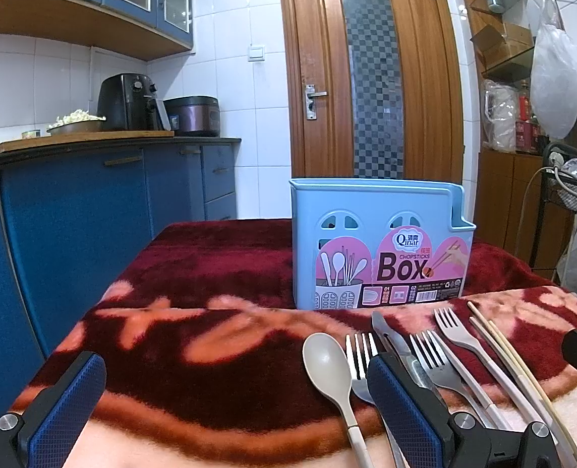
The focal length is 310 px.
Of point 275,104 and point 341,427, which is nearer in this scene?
point 341,427

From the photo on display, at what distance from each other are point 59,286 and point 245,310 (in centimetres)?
50.3

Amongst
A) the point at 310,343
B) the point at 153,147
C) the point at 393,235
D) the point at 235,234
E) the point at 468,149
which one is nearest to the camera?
the point at 310,343

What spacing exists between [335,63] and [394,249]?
1.383 m

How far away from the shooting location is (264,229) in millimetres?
522

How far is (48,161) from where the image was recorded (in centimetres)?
46.8

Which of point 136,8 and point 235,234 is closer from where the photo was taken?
point 235,234

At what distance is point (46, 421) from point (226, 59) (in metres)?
1.687

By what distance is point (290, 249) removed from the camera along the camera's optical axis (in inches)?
16.81

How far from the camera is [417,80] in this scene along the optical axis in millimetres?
1300

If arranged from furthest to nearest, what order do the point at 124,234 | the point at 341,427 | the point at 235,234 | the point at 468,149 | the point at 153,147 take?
1. the point at 468,149
2. the point at 153,147
3. the point at 124,234
4. the point at 235,234
5. the point at 341,427

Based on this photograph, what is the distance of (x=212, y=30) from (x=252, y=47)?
0.253 meters

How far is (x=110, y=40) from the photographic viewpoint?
102.0 cm

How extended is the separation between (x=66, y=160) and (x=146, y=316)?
49.0 centimetres

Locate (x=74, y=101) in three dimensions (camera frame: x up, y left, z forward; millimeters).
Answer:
(592, 861, 1000)

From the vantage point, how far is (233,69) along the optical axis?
4.686 feet

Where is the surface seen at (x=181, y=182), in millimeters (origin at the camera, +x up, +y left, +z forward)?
(184, 365, 1030)

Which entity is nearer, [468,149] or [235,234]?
[235,234]

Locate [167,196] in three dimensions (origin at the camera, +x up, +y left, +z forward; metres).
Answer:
(0.127, 0.382, 0.943)

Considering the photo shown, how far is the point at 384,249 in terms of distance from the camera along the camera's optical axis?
0.873 feet

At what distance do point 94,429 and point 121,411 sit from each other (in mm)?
21

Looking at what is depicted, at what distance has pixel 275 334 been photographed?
22.9 cm

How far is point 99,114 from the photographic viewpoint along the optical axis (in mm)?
977
